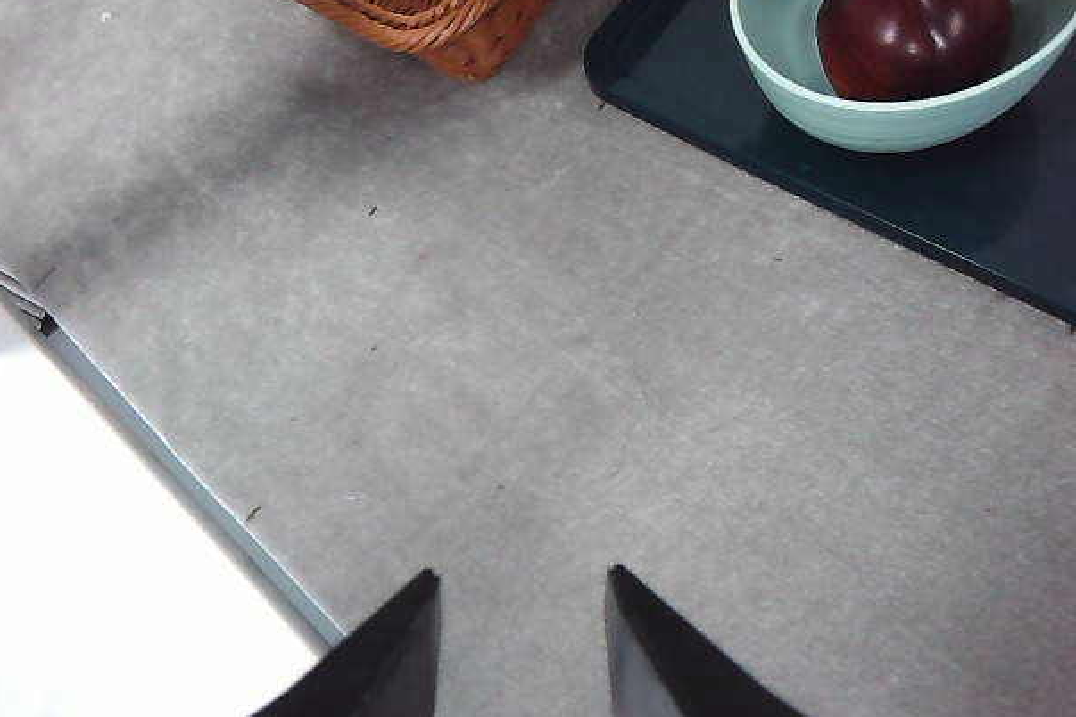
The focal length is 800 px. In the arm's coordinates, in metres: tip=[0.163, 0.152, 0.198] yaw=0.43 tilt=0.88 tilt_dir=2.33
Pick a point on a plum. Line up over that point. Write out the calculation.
Plum: at (916, 31)
Where the gripper would land: (705, 703)
Gap right in the image ≈ 0.100 m
Gap up in the image ≈ 0.207 m
Image right, in the arm's axes = (cos(yaw), sin(yaw)) = (cos(0.43), sin(0.43)) = (0.909, 0.417)
Image up, in the arm's axes = (-sin(yaw), cos(yaw)) = (-0.417, 0.909)
Move = gap right × image right + gap up × image up = 0.100 × (0.909, 0.417) + 0.207 × (-0.417, 0.909) = (0.005, 0.230) m
Target = tip + move = (0.163, 0.152) + (0.005, 0.230) = (0.168, 0.382) m
Length of the move = √(0.005² + 0.230²) = 0.230 m
Lined up before moving (within 0.02 m)? 0.230 ≥ 0.02, so no
